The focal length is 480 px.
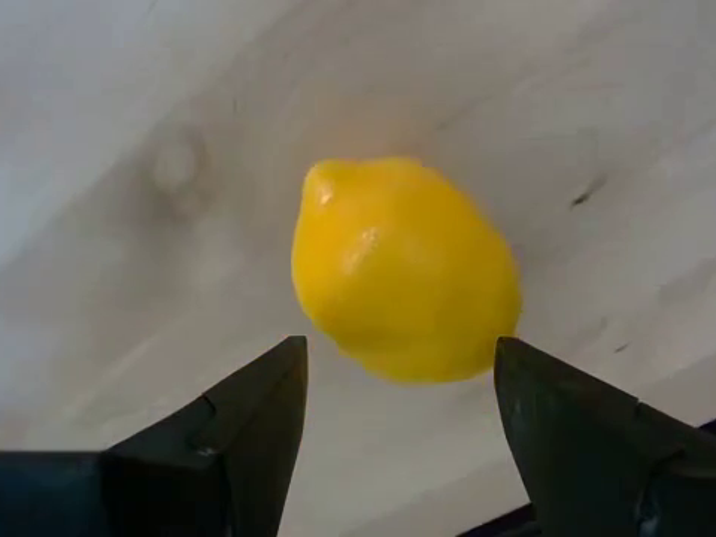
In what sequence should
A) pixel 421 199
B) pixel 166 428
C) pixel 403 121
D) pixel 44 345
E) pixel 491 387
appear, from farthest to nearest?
1. pixel 44 345
2. pixel 403 121
3. pixel 421 199
4. pixel 491 387
5. pixel 166 428

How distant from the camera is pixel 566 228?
0.15 metres

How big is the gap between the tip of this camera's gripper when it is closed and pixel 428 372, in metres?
0.01

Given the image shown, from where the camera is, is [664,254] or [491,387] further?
[664,254]

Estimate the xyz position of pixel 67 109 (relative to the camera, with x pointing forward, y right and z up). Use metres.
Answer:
(0.118, -0.073, 0.040)

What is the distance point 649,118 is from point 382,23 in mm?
81

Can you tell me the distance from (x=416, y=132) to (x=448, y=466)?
15.5cm

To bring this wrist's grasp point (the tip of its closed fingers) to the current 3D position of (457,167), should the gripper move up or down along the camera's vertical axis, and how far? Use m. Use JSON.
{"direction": "up", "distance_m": 0.049}

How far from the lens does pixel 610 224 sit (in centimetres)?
15.6

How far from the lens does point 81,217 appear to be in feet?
0.44

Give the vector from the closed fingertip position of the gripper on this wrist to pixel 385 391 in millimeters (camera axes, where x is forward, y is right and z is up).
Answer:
(77, 4, -27)

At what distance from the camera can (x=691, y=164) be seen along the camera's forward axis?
0.484 feet

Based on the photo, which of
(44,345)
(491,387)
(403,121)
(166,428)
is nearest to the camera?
(166,428)

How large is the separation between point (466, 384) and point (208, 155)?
4.99 inches

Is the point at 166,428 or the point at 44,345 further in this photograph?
the point at 44,345

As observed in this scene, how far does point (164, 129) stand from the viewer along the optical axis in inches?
4.86

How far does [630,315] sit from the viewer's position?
0.18 m

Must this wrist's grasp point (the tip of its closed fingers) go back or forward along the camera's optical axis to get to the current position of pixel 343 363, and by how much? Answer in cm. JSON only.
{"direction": "forward", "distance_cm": 6.6}

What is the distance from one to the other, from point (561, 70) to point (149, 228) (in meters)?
0.12

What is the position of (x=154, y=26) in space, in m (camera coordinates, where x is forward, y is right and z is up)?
(0.111, -0.047, 0.056)

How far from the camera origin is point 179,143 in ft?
0.41

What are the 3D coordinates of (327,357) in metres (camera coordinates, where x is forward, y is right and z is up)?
(0.173, -0.011, -0.032)

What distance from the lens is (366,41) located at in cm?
11.8

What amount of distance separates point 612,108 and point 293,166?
0.09m

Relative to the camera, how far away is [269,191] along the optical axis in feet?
0.45

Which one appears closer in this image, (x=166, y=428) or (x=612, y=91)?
(x=166, y=428)

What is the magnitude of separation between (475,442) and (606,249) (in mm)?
100
